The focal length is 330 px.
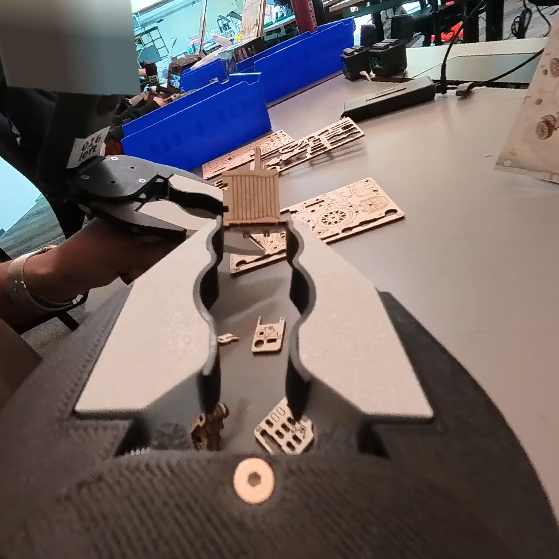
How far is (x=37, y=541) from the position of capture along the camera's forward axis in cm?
4.5

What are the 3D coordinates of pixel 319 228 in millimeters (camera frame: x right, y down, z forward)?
(38, -52, 322)

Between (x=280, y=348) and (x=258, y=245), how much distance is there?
0.268 ft

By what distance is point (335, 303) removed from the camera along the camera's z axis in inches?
3.57

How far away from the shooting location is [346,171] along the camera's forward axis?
1.304 feet

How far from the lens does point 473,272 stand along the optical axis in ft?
0.752

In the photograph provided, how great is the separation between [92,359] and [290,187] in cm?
37.5

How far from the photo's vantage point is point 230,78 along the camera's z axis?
0.710 metres

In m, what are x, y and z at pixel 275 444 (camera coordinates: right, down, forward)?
(-0.003, 0.086, 0.186)

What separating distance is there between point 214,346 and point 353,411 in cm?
3.2

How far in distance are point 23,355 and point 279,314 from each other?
22.2 centimetres

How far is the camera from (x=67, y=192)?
24.7cm

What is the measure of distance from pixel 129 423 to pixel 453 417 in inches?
2.38

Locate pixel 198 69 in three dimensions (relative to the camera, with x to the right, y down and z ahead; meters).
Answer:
(-0.371, -0.964, 1.407)

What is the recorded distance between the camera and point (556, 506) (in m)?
0.138

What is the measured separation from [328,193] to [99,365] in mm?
330

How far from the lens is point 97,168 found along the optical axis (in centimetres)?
25.4

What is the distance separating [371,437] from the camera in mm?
68
